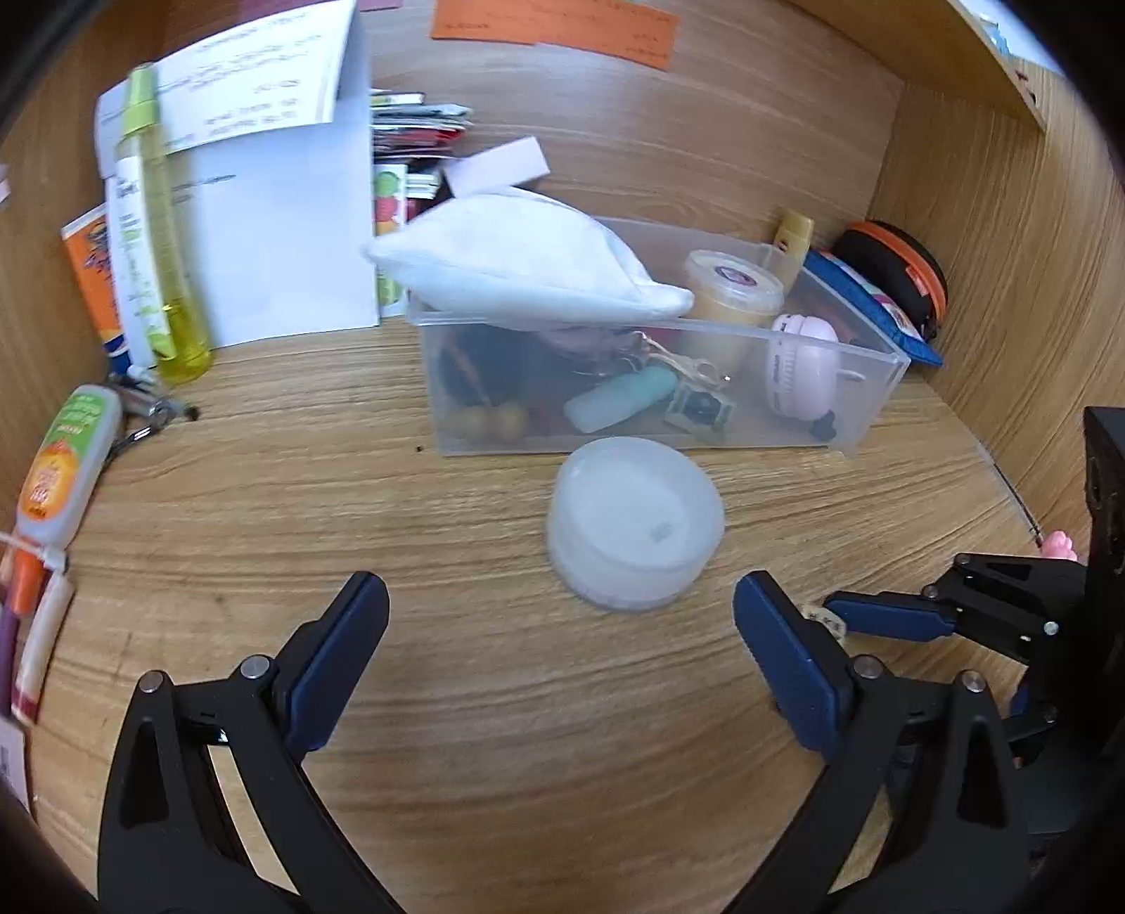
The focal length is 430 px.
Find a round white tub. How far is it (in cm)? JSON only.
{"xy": [635, 521], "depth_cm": 14.3}
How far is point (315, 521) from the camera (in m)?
0.16
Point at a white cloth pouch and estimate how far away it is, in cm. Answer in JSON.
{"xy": [524, 264], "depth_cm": 12.9}
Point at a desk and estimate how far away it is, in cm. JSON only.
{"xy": [493, 704], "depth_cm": 12.0}
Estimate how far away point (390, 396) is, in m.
0.22
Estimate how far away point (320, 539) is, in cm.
15.1
